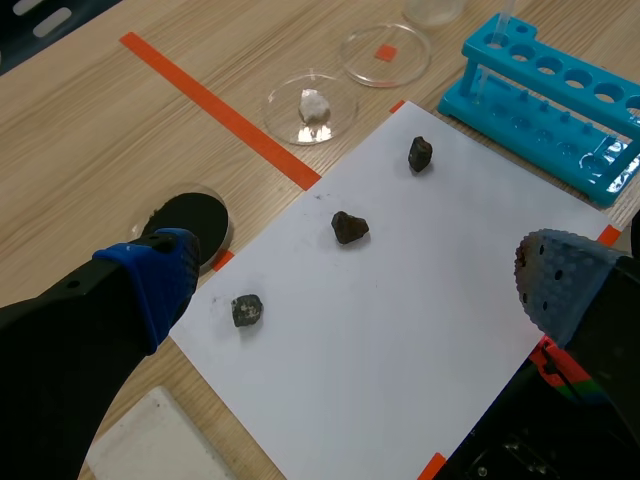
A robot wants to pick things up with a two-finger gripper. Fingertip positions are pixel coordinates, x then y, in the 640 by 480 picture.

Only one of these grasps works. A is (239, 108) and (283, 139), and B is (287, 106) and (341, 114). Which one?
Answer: B

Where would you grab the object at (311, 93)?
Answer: [[288, 114], [339, 105]]

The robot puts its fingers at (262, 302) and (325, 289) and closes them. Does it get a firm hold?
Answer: No

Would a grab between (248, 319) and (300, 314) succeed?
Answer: No

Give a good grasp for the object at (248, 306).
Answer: [[224, 316], [275, 311]]

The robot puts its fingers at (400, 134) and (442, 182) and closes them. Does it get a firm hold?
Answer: Yes

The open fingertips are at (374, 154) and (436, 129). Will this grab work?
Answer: No

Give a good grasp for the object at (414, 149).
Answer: [[395, 156], [443, 163]]

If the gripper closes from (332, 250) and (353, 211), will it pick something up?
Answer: Yes

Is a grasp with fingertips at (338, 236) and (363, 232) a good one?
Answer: No

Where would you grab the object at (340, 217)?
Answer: [[343, 260], [353, 207]]

